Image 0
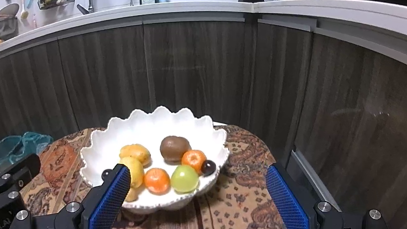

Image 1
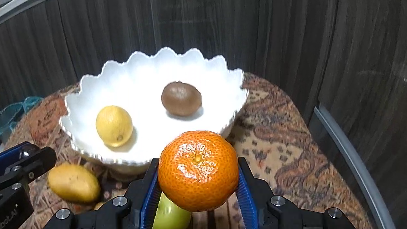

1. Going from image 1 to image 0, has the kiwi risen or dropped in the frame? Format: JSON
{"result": "dropped"}
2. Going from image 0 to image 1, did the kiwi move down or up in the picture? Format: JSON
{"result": "up"}
